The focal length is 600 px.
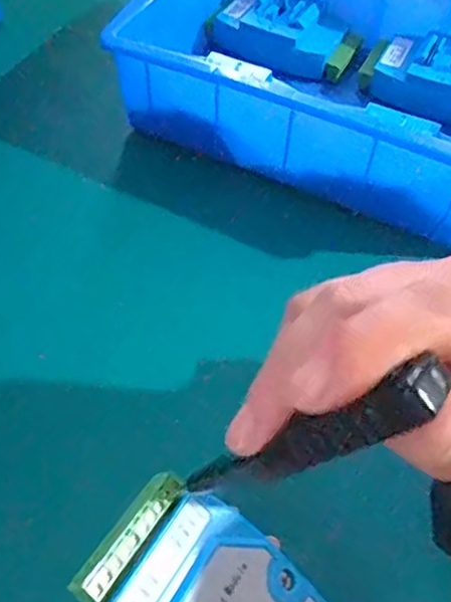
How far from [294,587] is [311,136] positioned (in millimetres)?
249

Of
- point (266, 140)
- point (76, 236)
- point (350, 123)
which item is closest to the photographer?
point (350, 123)

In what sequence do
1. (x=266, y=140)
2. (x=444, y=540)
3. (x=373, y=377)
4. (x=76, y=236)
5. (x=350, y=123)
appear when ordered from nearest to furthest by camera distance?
(x=373, y=377) → (x=444, y=540) → (x=350, y=123) → (x=266, y=140) → (x=76, y=236)

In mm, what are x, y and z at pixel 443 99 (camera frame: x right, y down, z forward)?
(164, -152, 444)

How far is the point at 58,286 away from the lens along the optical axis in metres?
0.462

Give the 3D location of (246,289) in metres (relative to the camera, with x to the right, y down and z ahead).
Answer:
(0.016, -0.009, 0.462)

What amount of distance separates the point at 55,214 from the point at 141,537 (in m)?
0.299

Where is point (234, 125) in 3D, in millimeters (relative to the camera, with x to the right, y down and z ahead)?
(6, -119, 393)

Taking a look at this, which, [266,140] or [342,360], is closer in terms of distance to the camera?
[342,360]

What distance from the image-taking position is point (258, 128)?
38.5cm

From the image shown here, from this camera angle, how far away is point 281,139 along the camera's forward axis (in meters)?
0.383

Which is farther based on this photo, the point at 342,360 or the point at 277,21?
the point at 277,21

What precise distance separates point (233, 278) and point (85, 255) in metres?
0.117

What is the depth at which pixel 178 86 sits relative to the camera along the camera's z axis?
1.274ft

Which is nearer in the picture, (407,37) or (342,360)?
(342,360)

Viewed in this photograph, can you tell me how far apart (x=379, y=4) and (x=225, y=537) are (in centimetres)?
41.9

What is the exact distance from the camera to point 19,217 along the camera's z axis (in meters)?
0.452

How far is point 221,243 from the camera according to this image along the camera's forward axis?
1.497 feet

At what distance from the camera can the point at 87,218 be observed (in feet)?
1.502

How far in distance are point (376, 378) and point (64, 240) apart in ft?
1.180

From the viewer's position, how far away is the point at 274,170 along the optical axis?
0.412 meters

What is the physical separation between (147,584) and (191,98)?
29.4 cm

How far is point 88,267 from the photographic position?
1.525ft
